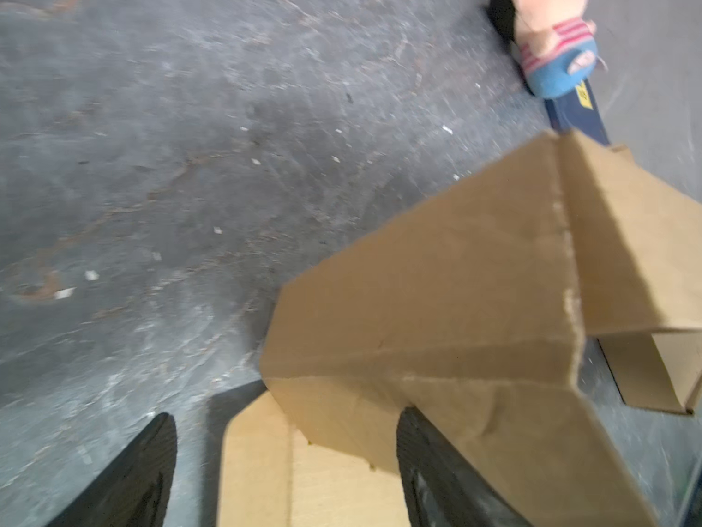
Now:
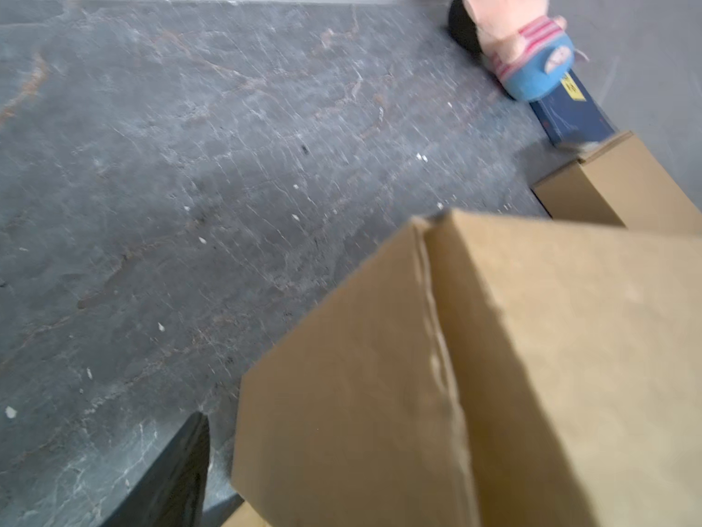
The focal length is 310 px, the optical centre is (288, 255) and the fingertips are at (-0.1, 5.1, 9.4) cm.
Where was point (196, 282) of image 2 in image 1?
[248, 198]
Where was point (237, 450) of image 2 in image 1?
[269, 343]
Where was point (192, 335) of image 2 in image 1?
[243, 243]
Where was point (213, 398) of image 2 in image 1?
[257, 298]
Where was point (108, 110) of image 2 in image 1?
[177, 15]
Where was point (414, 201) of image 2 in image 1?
[436, 168]
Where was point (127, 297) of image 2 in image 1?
[190, 198]
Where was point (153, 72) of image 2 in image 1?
out of view
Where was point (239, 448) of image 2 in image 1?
[272, 339]
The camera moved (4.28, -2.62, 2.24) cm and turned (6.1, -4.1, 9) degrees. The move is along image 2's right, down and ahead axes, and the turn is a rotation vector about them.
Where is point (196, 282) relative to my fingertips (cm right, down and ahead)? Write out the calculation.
Match in image 1: (248, 198)
Lens distortion: small
Without the rotation = (248, 198) rotated by (-6.1, 4.1, -9) degrees = (265, 237)
Parallax in x = 265 - 196 = 69 px
Pixels from centre = 265 - 288 = -23 px
Depth = (focal length × move right - pixels from centre × move ahead) / parallax = (310 × 4.28 - (-23) × 2.24) / 69 = (1326.8 - (-51.52)) / 69 = 1378.32 / 69 = 20.0 cm
Right of the camera = (x - centre x) × depth / focal length = (196 - 288) × 20.0 / 310 = -5.9 cm
Down from the camera = (y - centre y) × depth / focal length = (282 - 255) × 20.0 / 310 = 1.7 cm
Offset = (right, down, depth) - fingertips = (-5.9, 1.7, 20.0) - (-0.1, 5.1, 9.4) = (-5.8, -3.4, 10.6) cm
Is that point where the fingertips would close? no
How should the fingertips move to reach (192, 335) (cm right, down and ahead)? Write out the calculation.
Match in image 1: (243, 243)
Lens distortion: small
Without the rotation = (243, 243) rotated by (-6.1, 4.1, -9) degrees = (267, 281)
Parallax in x = 267 - 192 = 75 px
Pixels from centre = 267 - 288 = -21 px
Depth = (focal length × move right - pixels from centre × move ahead) / parallax = (310 × 4.28 - (-21) × 2.24) / 75 = (1326.8 - (-47.04)) / 75 = 1373.84 / 75 = 18.3 cm
Right of the camera ≈ -5.7 cm
Down from the camera ≈ 4.4 cm
Offset = (right, down, depth) - fingertips = (-5.7, 4.4, 18.3) - (-0.1, 5.1, 9.4) = (-5.6, -0.7, 8.9) cm
Is that point where the fingertips would close? no
